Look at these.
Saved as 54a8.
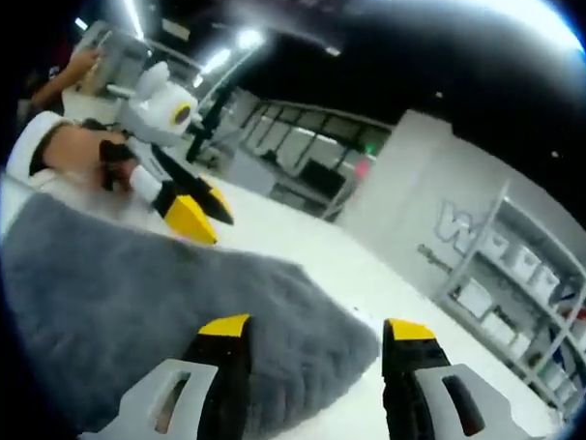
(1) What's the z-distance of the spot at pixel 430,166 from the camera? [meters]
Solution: 2.14m.
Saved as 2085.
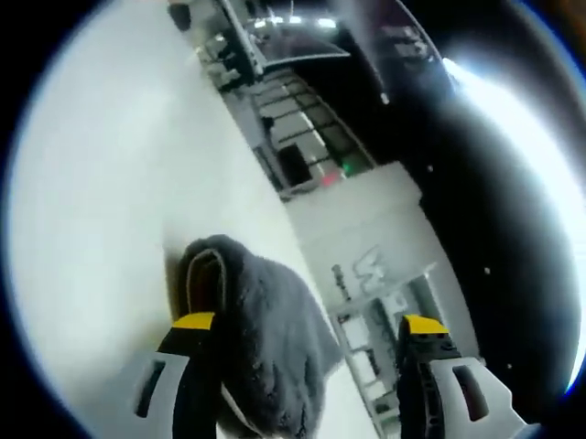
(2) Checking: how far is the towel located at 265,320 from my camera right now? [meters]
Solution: 0.12m.
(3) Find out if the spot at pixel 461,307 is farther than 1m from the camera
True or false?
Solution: True.
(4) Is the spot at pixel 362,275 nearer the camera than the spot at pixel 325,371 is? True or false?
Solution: False.
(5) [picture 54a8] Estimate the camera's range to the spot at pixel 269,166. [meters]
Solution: 2.50m.
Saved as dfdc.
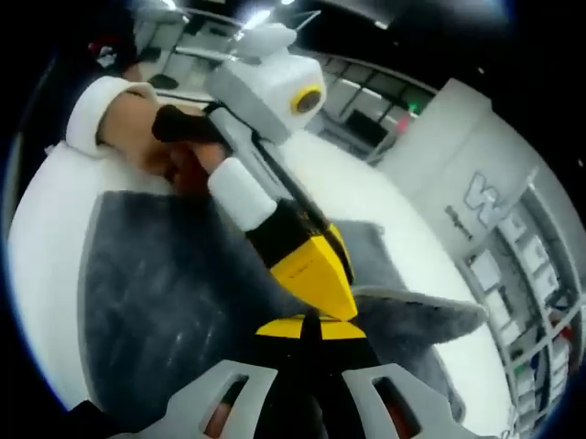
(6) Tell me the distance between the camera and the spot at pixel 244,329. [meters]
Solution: 0.11m.
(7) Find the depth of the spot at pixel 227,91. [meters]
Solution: 0.09m.
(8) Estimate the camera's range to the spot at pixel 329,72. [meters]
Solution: 3.95m.
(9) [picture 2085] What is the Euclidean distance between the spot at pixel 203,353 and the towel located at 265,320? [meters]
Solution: 0.06m.
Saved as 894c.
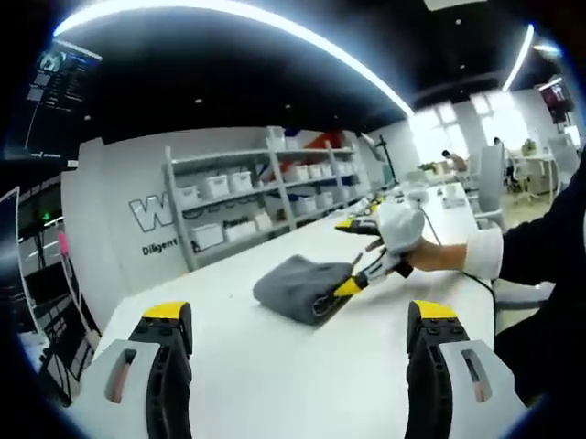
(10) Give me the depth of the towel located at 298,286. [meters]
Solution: 0.35m.
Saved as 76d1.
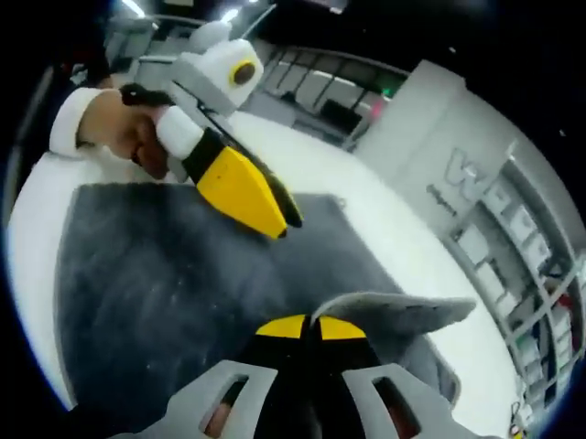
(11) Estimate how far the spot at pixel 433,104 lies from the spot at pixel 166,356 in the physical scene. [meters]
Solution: 2.85m.
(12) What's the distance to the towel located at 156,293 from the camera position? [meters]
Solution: 0.09m.
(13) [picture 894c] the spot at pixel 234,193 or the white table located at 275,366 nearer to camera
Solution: The white table located at 275,366.
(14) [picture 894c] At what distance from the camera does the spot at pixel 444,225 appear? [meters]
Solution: 0.54m.
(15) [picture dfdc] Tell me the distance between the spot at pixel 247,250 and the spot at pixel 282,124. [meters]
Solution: 0.10m.
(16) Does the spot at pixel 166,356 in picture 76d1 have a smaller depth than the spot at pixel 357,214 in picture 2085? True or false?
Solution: True.
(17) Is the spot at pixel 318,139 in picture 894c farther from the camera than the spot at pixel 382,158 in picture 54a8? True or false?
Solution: True.
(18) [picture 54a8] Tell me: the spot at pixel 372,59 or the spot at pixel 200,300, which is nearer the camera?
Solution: The spot at pixel 200,300.
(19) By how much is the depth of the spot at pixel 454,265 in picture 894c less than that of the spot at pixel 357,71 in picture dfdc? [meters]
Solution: 3.12m.
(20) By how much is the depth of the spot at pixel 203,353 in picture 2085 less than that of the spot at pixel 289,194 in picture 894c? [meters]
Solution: 3.68m.
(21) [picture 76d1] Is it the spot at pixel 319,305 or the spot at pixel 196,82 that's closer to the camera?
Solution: The spot at pixel 196,82.
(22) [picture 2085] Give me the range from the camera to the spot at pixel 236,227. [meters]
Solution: 0.27m.
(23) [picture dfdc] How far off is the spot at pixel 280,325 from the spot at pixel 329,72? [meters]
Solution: 5.72m.
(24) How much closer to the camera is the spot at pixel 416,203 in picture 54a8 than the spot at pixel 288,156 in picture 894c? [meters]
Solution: 1.12m.
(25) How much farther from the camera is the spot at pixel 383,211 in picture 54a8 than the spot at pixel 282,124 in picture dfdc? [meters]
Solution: 2.21m.
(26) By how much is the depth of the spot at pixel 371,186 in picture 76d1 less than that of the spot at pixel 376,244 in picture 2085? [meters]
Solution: 1.97m.
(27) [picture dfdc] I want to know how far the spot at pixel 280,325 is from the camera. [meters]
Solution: 0.09m.
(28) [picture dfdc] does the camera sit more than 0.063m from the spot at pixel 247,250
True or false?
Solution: True.
